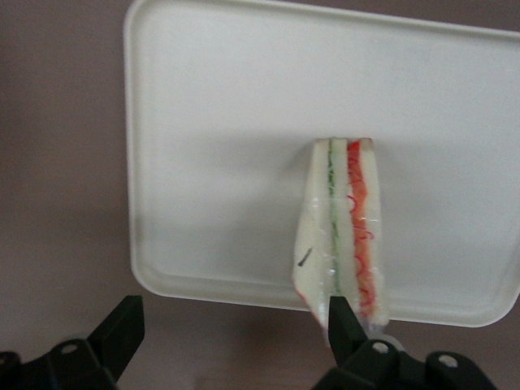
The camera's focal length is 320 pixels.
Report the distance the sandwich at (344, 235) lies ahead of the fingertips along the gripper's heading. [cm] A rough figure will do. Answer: 6 cm forward.
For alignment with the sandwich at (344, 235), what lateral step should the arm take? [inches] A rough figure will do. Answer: Roughly 3 in to the right for the sandwich at (344, 235).
